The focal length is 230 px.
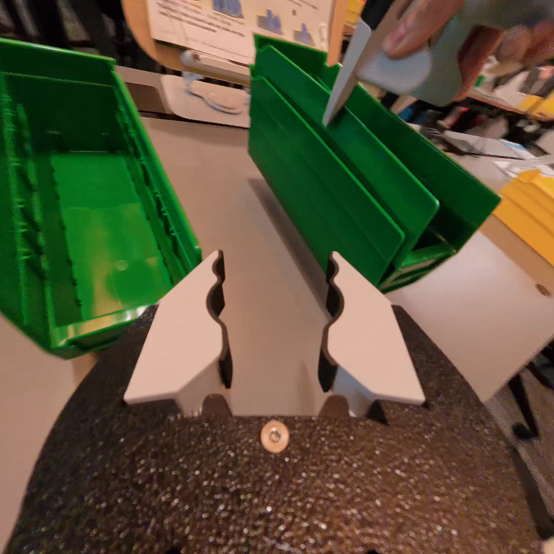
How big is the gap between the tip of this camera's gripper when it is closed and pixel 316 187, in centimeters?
11.2

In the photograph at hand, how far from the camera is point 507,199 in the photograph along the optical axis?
24.10 inches

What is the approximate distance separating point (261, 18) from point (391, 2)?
310 mm

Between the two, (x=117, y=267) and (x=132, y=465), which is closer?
(x=132, y=465)

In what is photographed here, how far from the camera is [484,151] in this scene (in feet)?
3.32

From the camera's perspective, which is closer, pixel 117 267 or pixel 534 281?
pixel 117 267

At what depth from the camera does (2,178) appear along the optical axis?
0.17m

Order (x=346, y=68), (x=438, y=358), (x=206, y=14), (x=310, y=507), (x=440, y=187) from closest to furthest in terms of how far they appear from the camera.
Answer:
1. (x=310, y=507)
2. (x=438, y=358)
3. (x=346, y=68)
4. (x=440, y=187)
5. (x=206, y=14)

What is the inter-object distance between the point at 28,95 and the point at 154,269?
23.0cm

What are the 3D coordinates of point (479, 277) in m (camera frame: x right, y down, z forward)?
(0.381, 0.001, 0.437)

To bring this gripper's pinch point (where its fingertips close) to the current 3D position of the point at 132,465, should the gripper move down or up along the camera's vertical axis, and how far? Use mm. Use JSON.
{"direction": "down", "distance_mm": 51}

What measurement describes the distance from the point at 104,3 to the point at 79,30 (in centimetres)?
63.1

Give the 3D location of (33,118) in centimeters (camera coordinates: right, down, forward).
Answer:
(-27.4, -17.8, 26.1)

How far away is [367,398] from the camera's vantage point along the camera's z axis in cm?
6.3

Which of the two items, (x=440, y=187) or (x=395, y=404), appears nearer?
(x=395, y=404)

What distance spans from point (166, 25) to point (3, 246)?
1.139 ft

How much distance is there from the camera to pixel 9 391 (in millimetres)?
166

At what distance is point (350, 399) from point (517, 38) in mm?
211

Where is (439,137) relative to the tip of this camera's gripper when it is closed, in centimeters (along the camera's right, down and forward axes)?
(52.1, -43.1, 59.1)

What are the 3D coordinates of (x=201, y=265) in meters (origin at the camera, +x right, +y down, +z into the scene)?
(-0.038, -0.006, 0.116)

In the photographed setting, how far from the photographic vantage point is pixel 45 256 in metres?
0.18

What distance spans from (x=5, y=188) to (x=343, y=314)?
243 mm

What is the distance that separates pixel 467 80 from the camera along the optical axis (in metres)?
0.18

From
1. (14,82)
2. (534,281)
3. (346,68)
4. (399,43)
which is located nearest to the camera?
(399,43)

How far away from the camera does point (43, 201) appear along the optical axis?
0.21 m

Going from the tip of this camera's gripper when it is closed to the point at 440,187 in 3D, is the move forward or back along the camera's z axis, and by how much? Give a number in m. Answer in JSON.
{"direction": "forward", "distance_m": 0.061}

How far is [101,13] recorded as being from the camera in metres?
1.26
